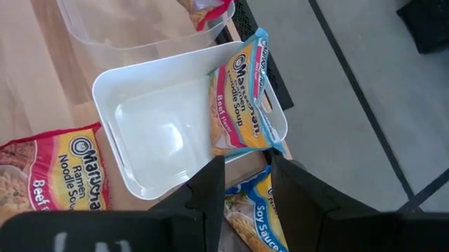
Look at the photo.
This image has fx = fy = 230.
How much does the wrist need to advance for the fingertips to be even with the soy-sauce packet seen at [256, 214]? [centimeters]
The along-axis distance from the fingertips to the soy-sauce packet seen at [256, 214] works out to 13.0cm.
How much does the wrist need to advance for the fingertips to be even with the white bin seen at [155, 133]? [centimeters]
The along-axis distance from the fingertips to the white bin seen at [155, 133] works out to 18.8cm.
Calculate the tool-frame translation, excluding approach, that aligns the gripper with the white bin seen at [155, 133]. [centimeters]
To center the white bin seen at [155, 133] on the tool axis, the gripper moves 10.9cm to the left and 6.0cm down.
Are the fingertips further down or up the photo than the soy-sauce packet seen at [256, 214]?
In the photo, the fingertips appear further up.
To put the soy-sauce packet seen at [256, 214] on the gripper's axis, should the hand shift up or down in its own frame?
In the end effector's frame, pointing straight at the soy-sauce packet seen at [256, 214] requires the gripper to move down.
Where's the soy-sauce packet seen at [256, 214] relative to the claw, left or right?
Relative to my fingers, the soy-sauce packet seen at [256, 214] is on my right.
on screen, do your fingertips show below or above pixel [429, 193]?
In the photo, the fingertips are above pixel [429, 193].
